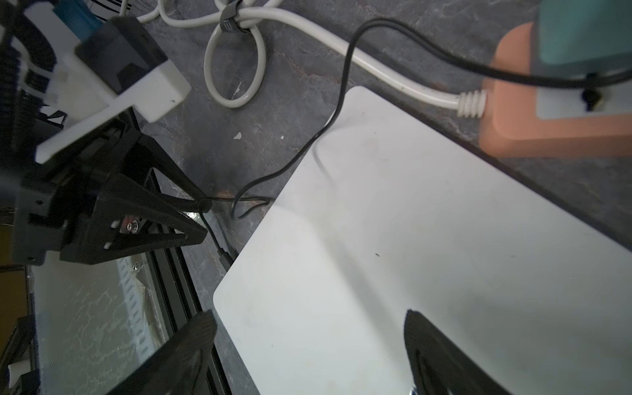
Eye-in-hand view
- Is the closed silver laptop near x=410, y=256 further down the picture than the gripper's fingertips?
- No.
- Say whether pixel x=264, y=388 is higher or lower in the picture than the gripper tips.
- Pixel x=264, y=388 is lower in the picture.
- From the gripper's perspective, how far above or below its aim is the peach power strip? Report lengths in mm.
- Jog 68 mm up.
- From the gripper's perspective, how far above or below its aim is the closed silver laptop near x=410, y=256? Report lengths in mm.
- Jog 3 mm up.
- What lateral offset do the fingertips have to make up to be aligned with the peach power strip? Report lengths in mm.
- My estimate is 98 mm to the right.
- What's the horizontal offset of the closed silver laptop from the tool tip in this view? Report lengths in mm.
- 56 mm to the right to line up with the closed silver laptop.
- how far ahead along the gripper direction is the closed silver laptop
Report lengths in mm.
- 37 mm in the pointing direction.
